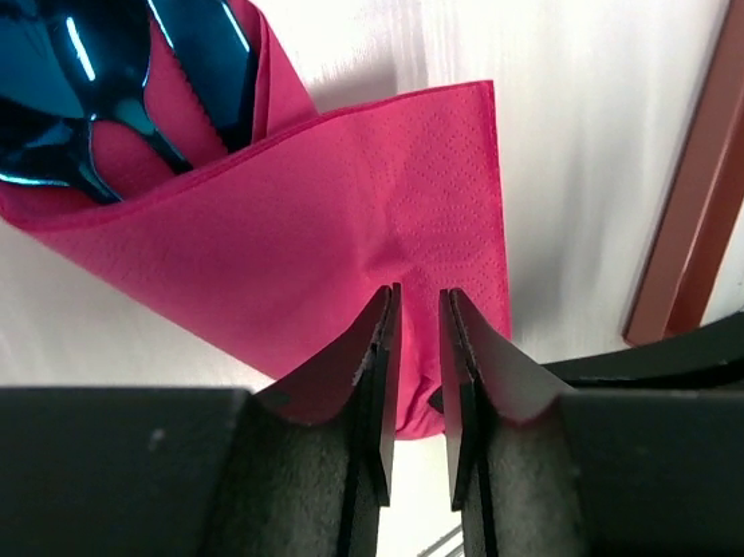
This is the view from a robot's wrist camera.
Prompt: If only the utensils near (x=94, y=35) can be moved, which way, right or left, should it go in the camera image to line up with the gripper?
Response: right

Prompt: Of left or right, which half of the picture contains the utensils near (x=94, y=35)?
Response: left

